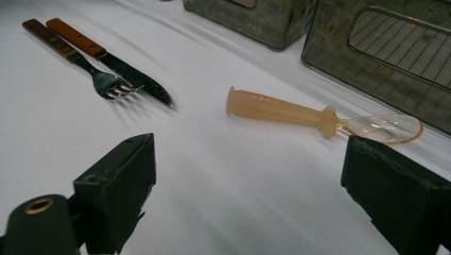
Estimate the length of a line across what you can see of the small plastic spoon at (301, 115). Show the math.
Real size ≈ 13.7 cm
Edges: (226, 103), (421, 134)
Size in the image = √((421 − 226)² + (134 − 103)²) = 197 px
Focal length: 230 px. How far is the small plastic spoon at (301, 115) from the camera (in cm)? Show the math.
Depth = focal length × real size / size in the image = 230 × 13.7 / 197 = 16.0 cm
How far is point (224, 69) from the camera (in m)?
0.211
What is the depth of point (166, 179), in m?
0.144
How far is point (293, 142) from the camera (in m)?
0.159
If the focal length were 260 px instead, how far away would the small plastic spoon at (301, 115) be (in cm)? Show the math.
Depth = focal length × real size / size in the image = 260 × 13.7 / 197 = 18.1 cm
